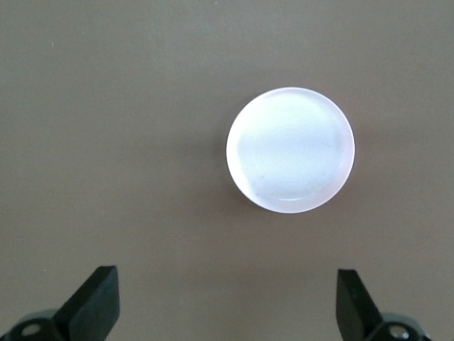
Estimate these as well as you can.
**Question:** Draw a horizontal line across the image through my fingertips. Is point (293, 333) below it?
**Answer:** Yes.

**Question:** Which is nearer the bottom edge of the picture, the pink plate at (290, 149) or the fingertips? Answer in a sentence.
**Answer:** The fingertips are nearer the bottom of the picture than the pink plate at (290, 149).

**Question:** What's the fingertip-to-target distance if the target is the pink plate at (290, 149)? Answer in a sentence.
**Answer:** That's about 397 mm.

